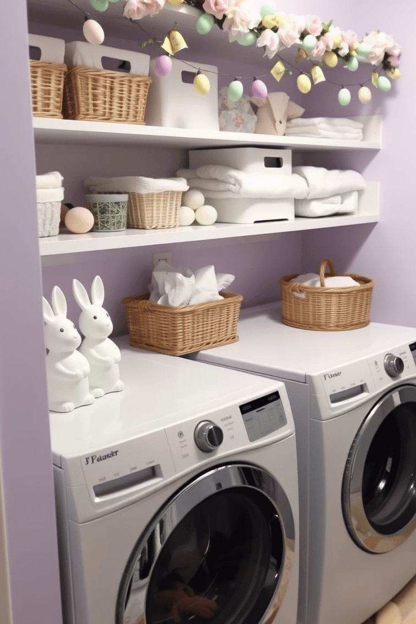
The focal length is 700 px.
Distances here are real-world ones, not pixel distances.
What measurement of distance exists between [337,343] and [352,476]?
469 mm

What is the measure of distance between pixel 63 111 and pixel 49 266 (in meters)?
0.48

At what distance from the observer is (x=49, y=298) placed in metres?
2.16

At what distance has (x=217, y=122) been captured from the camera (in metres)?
2.17

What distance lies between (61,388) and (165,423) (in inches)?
11.3

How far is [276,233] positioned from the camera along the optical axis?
292 centimetres

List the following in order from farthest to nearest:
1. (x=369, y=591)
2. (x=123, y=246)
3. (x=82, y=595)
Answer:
1. (x=369, y=591)
2. (x=123, y=246)
3. (x=82, y=595)

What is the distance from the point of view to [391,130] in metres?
2.73

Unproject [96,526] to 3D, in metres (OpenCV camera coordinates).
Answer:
(-0.23, 0.44, 1.46)

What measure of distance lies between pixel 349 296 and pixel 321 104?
91cm

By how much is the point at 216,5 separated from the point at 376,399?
1251 millimetres

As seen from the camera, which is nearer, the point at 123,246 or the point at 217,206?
the point at 123,246

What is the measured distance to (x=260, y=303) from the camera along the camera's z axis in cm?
295

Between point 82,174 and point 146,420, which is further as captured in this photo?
point 82,174

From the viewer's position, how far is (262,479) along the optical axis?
1.78 meters

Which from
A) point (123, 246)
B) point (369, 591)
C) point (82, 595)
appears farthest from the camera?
point (369, 591)

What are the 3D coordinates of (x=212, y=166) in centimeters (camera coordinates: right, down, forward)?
(2, -49, 230)

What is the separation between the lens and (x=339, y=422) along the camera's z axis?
202cm

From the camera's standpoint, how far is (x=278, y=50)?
2.24 m

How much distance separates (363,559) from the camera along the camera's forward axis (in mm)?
2186

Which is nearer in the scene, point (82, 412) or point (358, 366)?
point (82, 412)

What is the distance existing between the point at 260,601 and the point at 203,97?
4.74 ft

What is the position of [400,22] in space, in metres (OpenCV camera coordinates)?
(0.75, -1.12, 2.65)
